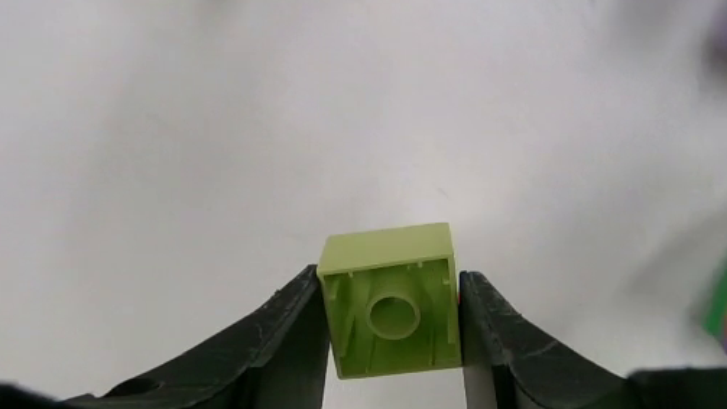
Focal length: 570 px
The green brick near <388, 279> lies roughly 0.6cm from the fingertips.
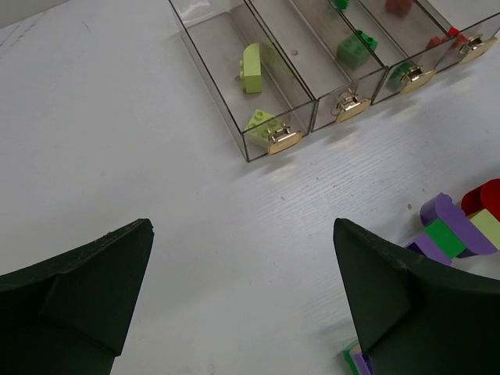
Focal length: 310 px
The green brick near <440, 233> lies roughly 20.1cm from the fingertips.
